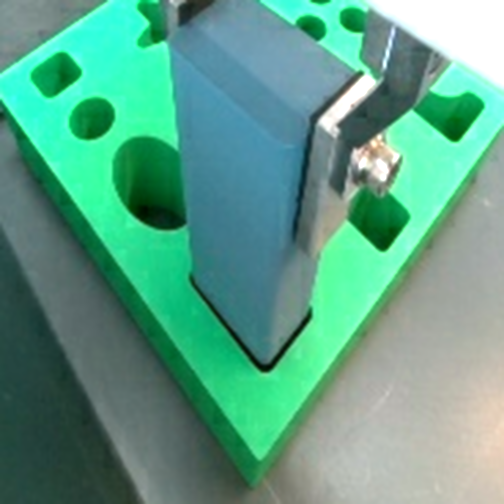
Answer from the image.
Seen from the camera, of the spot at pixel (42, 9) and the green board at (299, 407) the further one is the spot at pixel (42, 9).
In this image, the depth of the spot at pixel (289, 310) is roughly 17.1 centimeters.
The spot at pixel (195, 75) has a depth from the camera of 12.7 centimeters.
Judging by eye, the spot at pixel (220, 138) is 13.2 centimeters from the camera.
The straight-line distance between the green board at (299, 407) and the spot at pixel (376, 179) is 9.6 centimeters.
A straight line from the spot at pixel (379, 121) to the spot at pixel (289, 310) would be 8.0 centimeters long.
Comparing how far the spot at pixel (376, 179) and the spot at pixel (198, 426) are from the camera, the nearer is the spot at pixel (376, 179).
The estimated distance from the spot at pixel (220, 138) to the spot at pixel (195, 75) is 1.6 centimeters.
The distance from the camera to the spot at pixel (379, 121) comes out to 10.5 centimeters.
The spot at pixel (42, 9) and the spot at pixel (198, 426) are 25.7 centimeters apart.
